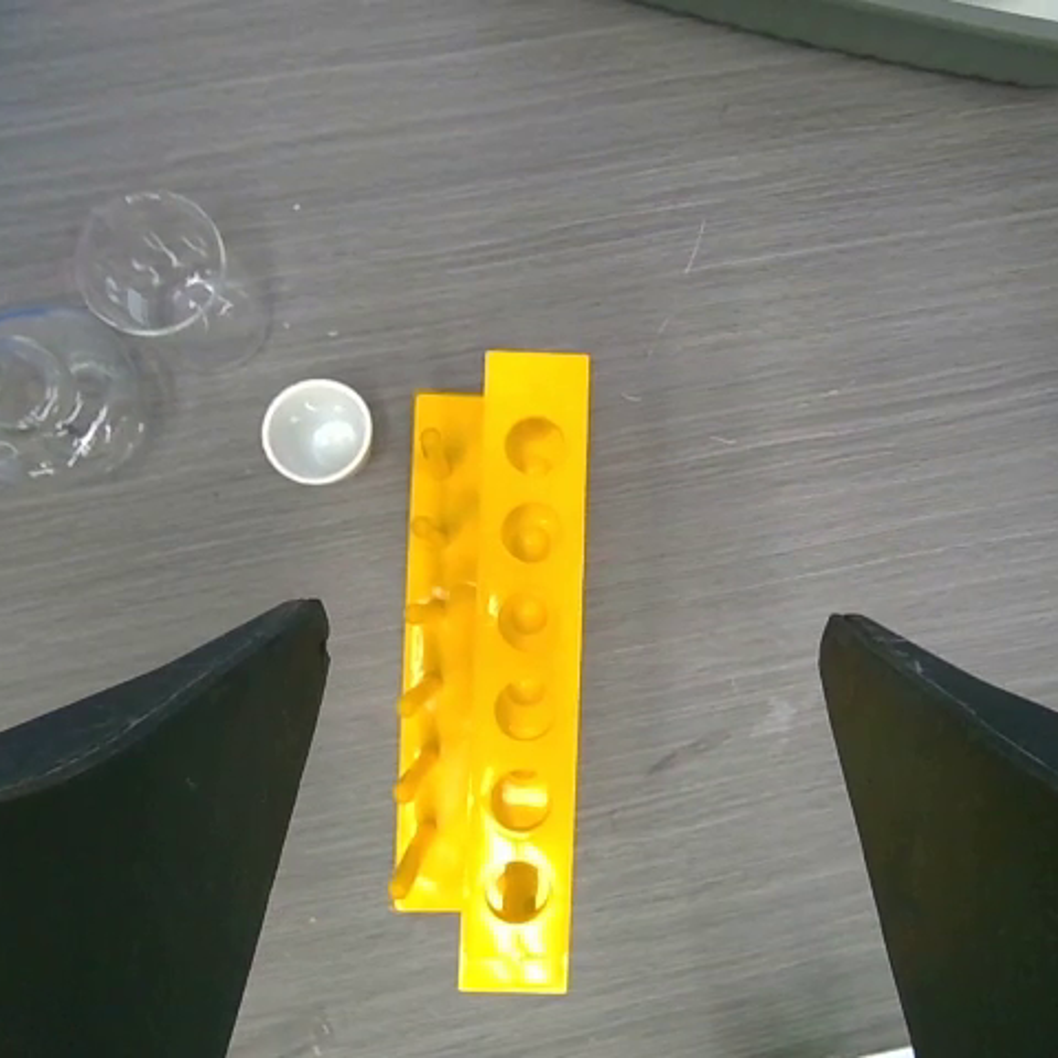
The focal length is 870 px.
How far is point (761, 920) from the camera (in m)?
0.395
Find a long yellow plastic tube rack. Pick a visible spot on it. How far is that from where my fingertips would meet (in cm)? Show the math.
Where the fingertips would meet: at (568, 632), depth ≈ 14.9 cm
Long yellow plastic tube rack: at (505, 664), depth ≈ 30.6 cm
Forward = object depth − fingertip depth = 30.6 − 14.9 = 15.7 cm
Right of the fingertips ≈ -2.5 cm
Down from the fingertips ≈ 3.0 cm
Straight-line distance = √(forward² + right² + down²) = √(15.7² + (-2.5)² + 3.0²) = 16.2 cm
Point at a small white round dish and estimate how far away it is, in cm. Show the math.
Position in the image: (314, 430)
Edges: (261, 433), (371, 433)
Size in the image = 371 − 261 = 110 px
Real size ≈ 4.6 cm
Depth = focal length × real size ÷ size in the image = 870 × 4.6 ÷ 110 = 36.4 cm
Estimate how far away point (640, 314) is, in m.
0.414
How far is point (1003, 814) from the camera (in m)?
0.085
